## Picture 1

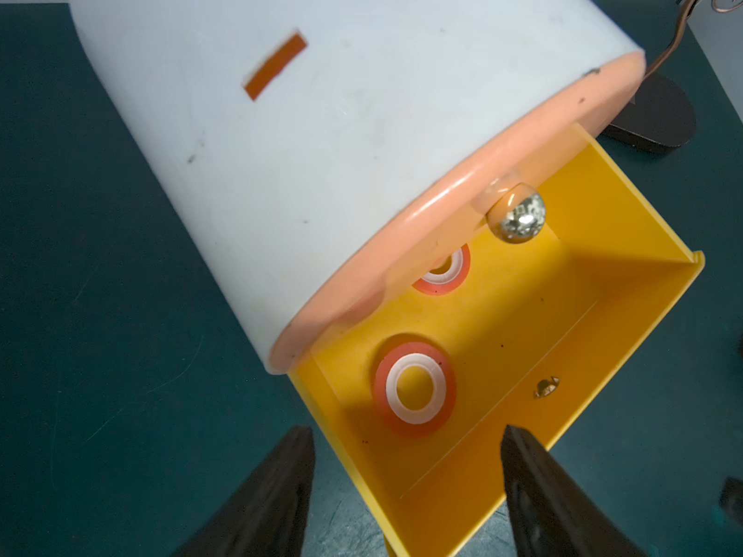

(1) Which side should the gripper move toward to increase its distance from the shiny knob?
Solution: Left.
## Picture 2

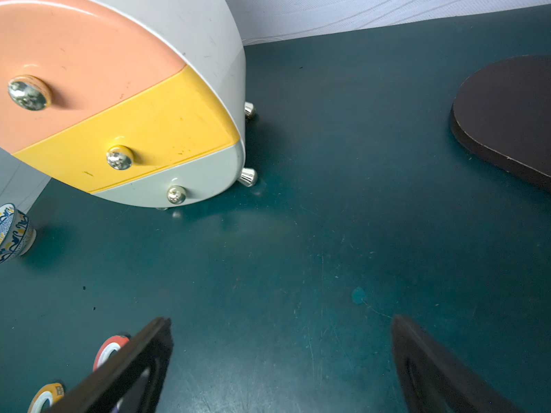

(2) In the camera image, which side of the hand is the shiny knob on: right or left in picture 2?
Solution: Left.
